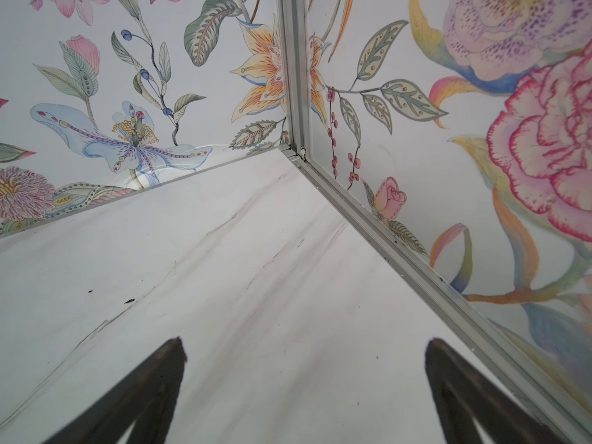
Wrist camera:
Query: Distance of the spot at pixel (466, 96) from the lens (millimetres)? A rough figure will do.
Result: ~210 mm.
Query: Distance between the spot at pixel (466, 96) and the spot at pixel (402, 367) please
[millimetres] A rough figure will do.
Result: ~224 mm.
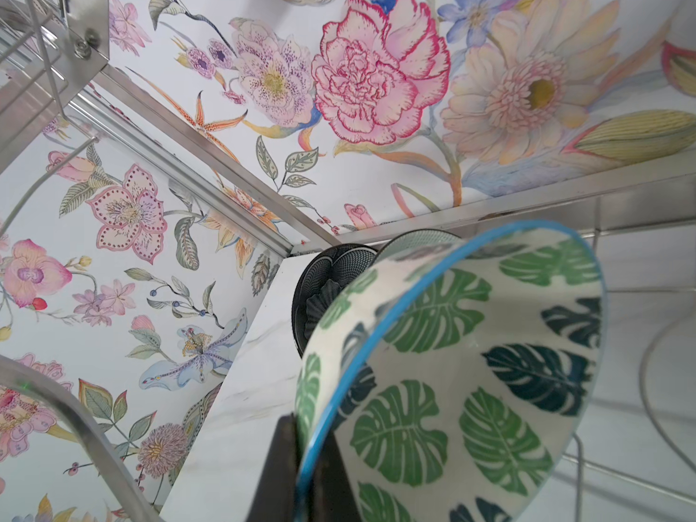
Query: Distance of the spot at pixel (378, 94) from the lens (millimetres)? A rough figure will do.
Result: ~322 mm.
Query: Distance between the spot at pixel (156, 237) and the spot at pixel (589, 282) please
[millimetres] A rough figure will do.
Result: ~660 mm.
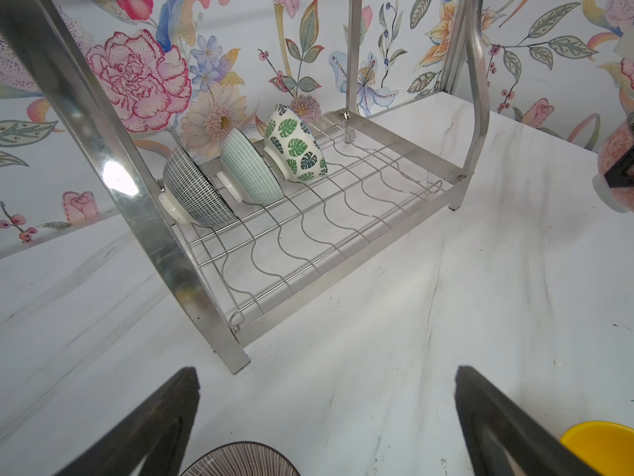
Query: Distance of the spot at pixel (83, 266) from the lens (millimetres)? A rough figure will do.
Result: ~399 mm.
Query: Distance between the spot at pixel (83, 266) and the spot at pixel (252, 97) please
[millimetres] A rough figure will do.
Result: ~388 mm.
